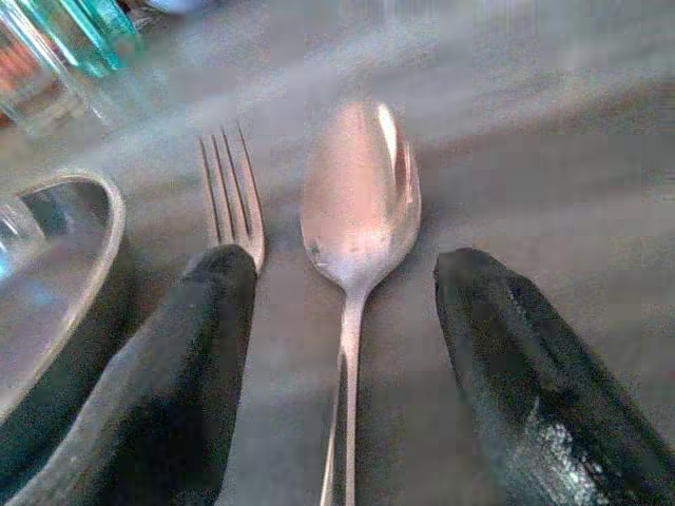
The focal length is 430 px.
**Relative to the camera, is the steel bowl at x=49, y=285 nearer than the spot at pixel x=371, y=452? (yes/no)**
no

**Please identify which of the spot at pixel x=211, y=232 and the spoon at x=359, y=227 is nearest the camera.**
the spoon at x=359, y=227

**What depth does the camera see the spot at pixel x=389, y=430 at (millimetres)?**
approx. 94 mm

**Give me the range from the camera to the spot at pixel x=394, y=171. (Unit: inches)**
approx. 5 in

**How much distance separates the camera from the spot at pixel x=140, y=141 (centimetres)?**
approx. 28 cm

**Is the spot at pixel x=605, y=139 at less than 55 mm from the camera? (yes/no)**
no

